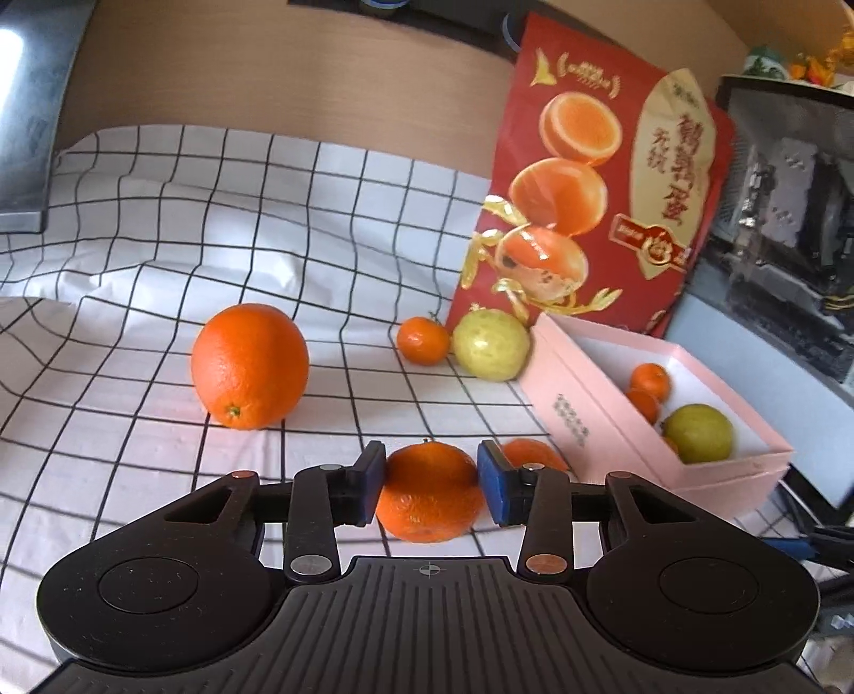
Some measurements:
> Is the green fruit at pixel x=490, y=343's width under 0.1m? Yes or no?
yes
